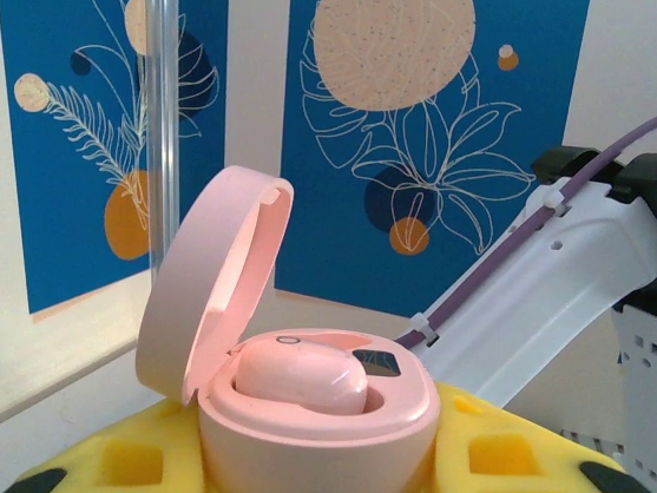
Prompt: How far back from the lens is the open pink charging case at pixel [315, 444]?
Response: I'd say 2.3 in.

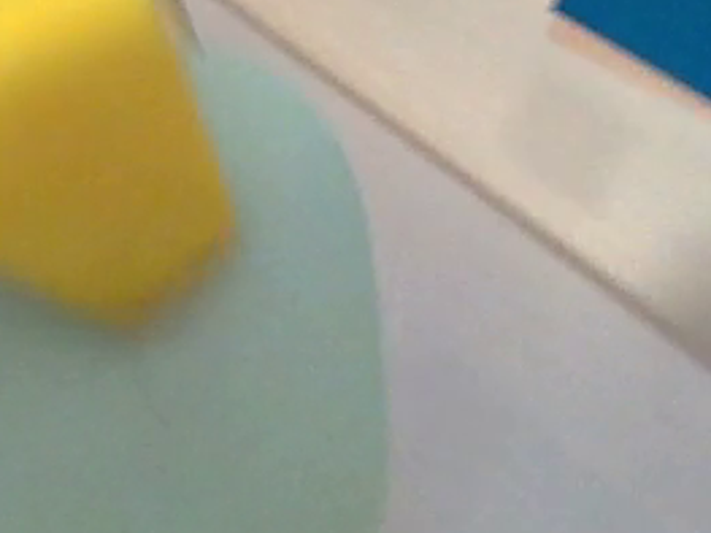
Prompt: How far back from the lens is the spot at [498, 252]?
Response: I'd say 26.9 in.

